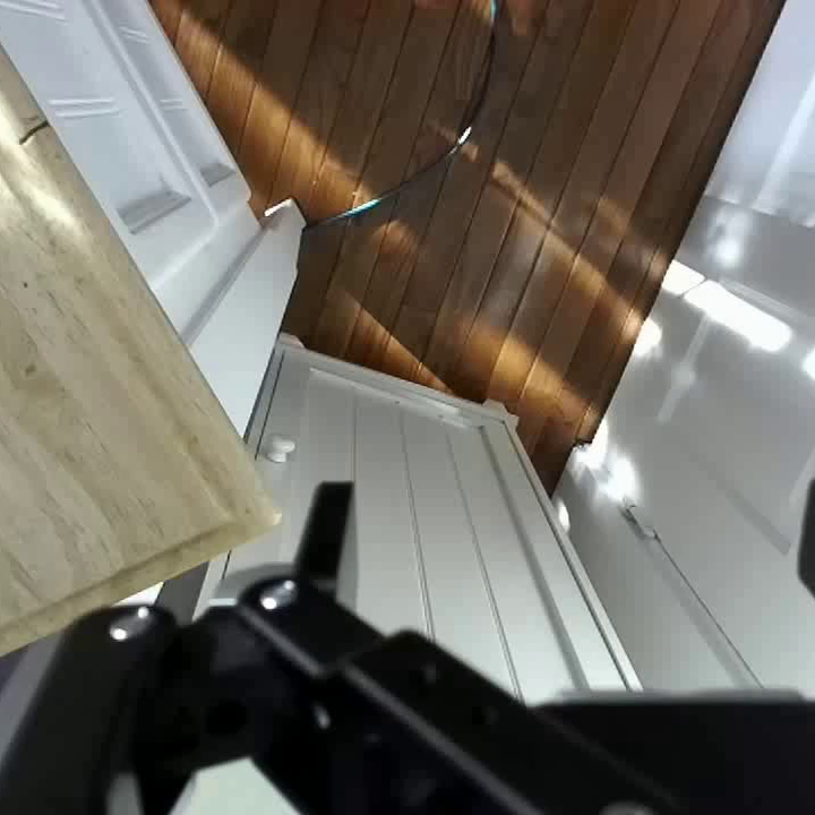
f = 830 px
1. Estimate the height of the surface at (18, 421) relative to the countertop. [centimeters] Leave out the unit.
0.0
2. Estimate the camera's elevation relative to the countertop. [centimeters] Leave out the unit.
34.1
